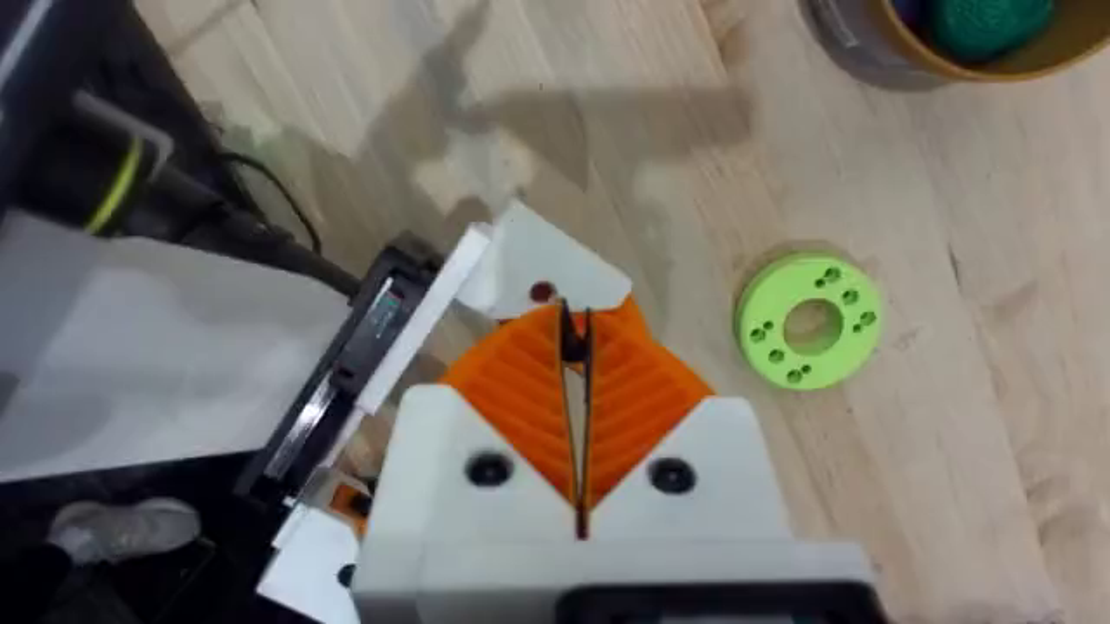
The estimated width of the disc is 9 cm.
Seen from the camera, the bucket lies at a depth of 32 cm.
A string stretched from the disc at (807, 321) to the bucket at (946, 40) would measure 17 cm.
